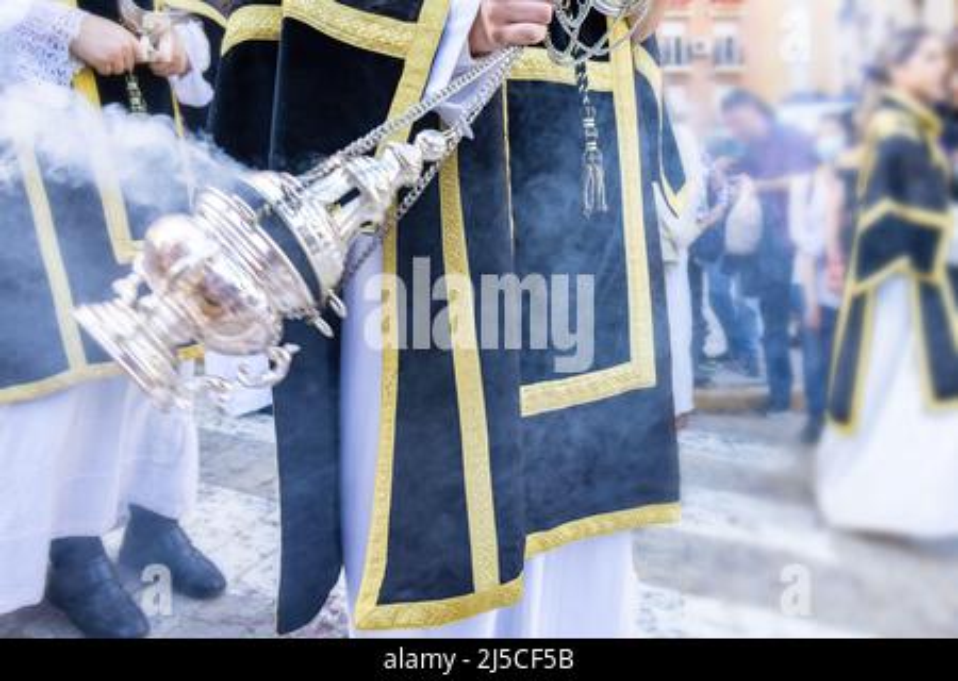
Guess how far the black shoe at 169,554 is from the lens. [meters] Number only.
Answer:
2.62
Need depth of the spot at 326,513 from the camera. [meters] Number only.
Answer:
2.25
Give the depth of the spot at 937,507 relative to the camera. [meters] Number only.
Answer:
2.53
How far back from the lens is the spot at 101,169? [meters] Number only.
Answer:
2.46
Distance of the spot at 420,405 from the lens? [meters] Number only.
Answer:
2.16
